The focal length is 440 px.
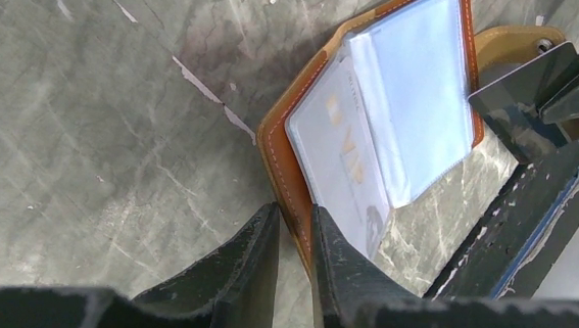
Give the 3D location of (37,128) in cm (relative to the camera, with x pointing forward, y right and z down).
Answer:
(14.4, -8.0, -1.1)

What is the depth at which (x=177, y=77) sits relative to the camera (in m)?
0.161

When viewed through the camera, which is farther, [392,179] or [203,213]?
[392,179]

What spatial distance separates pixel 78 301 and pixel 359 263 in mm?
67

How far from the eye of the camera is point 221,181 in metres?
0.183

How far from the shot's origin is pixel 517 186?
0.992 feet

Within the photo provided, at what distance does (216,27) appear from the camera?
16.3cm

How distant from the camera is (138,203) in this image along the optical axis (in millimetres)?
169

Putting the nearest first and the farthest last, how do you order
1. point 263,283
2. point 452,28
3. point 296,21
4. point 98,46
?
1. point 263,283
2. point 98,46
3. point 296,21
4. point 452,28

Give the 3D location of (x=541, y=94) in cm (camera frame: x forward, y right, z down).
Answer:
(22.5, 13.4, -3.7)

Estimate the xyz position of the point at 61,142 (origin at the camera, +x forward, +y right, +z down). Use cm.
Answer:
(14.9, -7.5, -0.7)

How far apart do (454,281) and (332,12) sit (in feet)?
0.674

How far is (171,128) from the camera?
0.166 m

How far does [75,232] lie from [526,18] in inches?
10.26

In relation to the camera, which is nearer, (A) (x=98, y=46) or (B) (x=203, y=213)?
(A) (x=98, y=46)

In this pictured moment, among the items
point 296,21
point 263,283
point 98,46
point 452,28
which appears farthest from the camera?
point 452,28

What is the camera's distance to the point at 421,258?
0.271 metres

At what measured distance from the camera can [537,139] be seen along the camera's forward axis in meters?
0.246

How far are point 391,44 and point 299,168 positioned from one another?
0.072 metres

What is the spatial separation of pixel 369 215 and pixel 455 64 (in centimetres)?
9.0

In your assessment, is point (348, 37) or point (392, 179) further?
point (392, 179)

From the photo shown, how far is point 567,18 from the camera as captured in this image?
275 mm

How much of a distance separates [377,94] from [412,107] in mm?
26
